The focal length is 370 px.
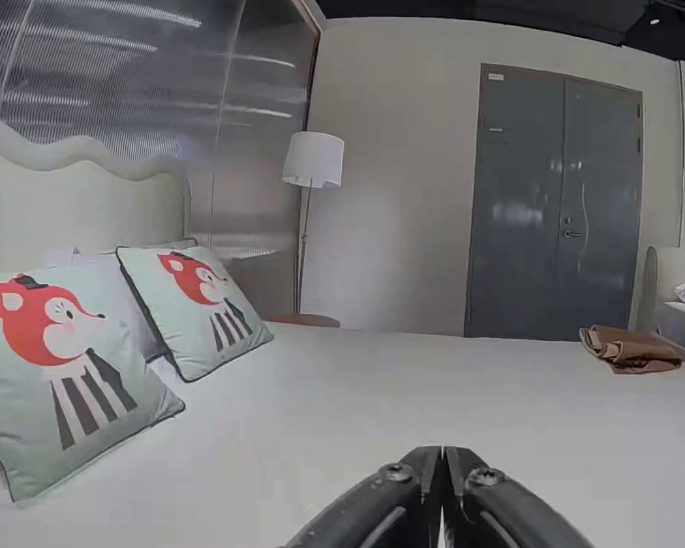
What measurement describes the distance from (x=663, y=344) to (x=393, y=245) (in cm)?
214.1

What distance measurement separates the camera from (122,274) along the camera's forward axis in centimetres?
93.6

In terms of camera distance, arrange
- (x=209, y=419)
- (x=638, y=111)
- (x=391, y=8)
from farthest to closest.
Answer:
(x=391, y=8), (x=638, y=111), (x=209, y=419)

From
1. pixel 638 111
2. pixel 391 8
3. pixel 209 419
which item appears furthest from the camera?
pixel 391 8

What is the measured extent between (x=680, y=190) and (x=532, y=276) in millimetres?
1614

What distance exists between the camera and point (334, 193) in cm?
293.7

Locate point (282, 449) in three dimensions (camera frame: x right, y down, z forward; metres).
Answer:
(-0.116, 0.295, 0.598)

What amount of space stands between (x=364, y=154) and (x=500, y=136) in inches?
42.44

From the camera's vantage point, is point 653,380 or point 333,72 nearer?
point 653,380

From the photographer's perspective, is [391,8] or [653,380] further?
[391,8]

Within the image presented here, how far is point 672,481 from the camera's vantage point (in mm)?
356

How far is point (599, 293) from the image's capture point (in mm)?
2487

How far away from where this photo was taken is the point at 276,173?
2.552m

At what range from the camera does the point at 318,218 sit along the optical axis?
2981 millimetres

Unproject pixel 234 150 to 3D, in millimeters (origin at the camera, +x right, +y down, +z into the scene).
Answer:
(-633, -683, 2014)

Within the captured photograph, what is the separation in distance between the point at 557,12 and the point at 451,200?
181.7cm

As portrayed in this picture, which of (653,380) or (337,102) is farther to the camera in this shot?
(337,102)

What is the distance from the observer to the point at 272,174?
2.501 m

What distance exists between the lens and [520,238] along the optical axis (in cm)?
261.8

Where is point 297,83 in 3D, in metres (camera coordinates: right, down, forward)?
(-0.421, -1.453, 2.680)

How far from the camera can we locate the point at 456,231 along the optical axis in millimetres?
2733

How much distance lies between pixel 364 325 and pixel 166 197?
76.20 inches

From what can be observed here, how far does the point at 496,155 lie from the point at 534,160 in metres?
0.306
